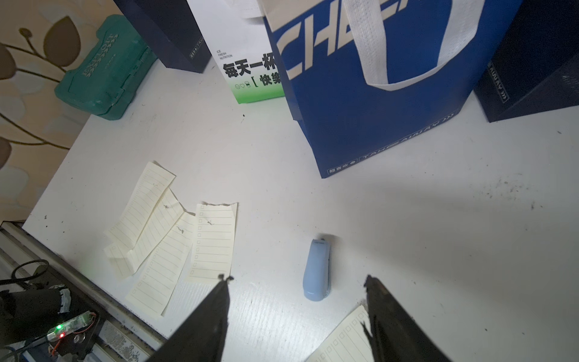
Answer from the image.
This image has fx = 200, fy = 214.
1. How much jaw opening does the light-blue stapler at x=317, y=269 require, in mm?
Close to 29 mm.
